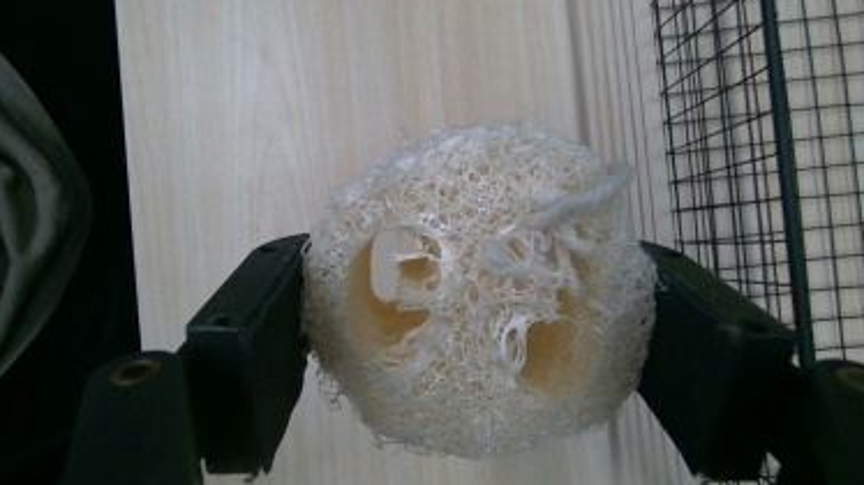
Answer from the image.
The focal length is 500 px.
Input: Do you know how wide the pale loofah sponge is, in cm? No need to be exact. Write numbers in words.
Output: Five centimetres.
